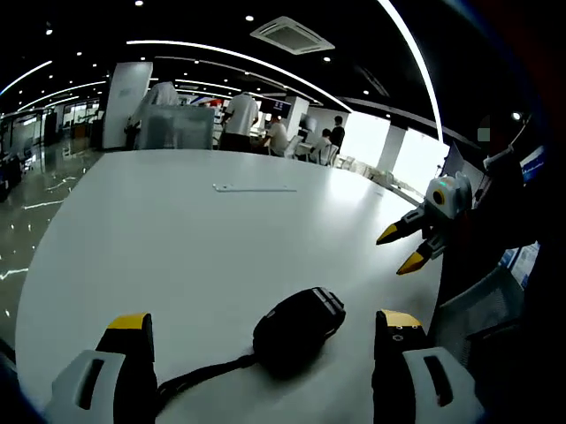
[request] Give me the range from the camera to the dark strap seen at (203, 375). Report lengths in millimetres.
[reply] ~122 millimetres.
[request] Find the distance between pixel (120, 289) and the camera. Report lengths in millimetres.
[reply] ~163 millimetres.
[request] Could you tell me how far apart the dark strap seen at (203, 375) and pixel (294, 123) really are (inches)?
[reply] ~265.5 inches.
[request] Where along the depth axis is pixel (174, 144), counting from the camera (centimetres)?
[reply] ~90.1 centimetres.
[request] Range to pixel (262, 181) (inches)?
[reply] ~25.2 inches.
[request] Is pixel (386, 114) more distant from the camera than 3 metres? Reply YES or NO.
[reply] YES.
